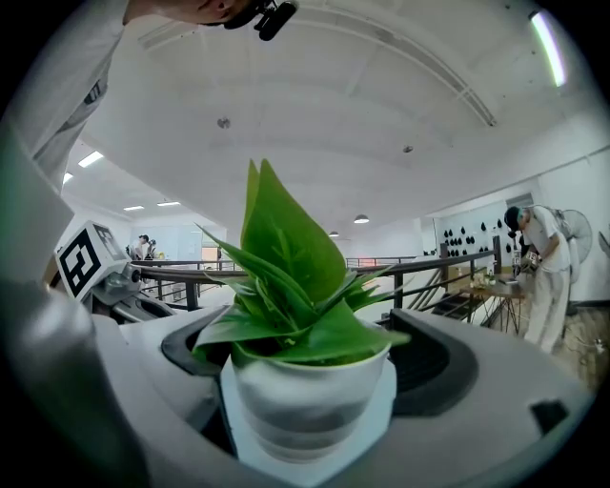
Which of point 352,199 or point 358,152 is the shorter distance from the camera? point 358,152
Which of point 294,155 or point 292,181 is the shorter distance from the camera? point 294,155
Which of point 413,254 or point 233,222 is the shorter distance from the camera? point 413,254
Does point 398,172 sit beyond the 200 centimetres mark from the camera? yes
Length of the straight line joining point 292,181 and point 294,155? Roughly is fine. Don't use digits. one hundred eighteen centimetres
